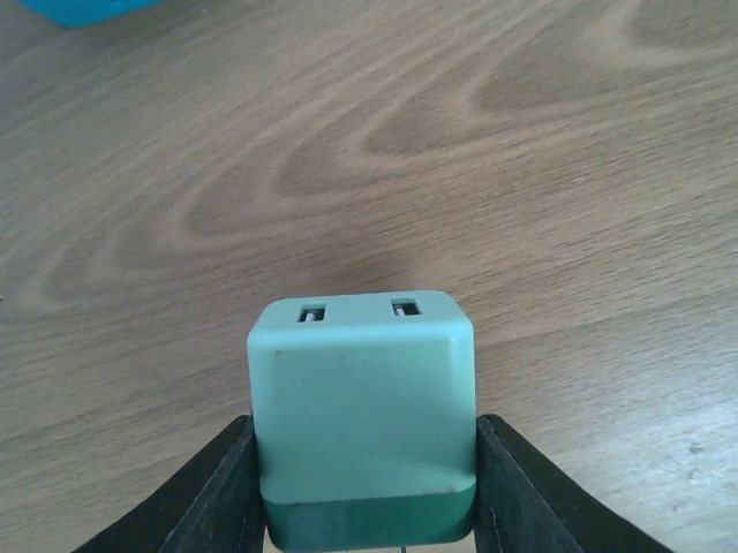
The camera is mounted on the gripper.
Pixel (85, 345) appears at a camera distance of 4.9 inches.
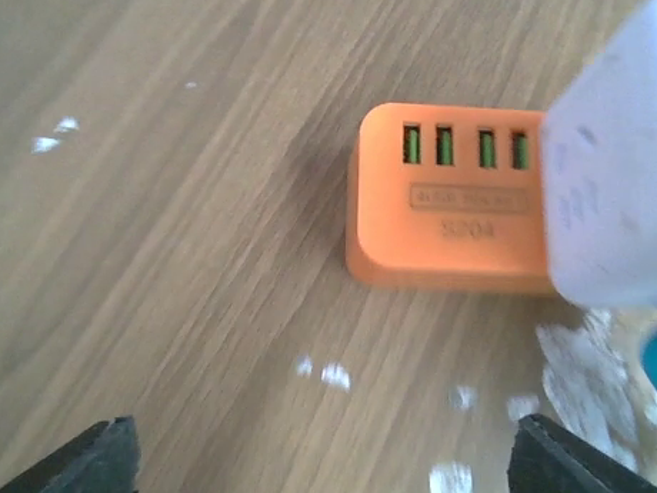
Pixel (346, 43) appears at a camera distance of 8.0 inches.
